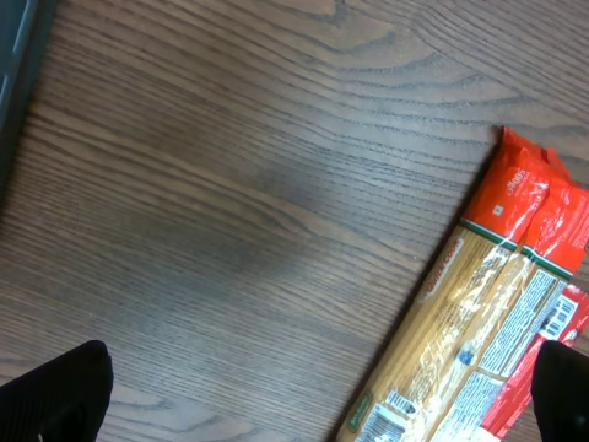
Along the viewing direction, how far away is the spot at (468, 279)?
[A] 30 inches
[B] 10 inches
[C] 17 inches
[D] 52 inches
[B] 10 inches
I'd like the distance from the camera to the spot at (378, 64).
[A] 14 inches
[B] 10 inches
[B] 10 inches
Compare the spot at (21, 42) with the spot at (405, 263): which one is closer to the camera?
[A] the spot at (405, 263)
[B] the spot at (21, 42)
[B] the spot at (21, 42)
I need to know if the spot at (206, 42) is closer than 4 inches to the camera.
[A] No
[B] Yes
[A] No
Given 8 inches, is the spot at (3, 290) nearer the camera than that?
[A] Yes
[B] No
[B] No
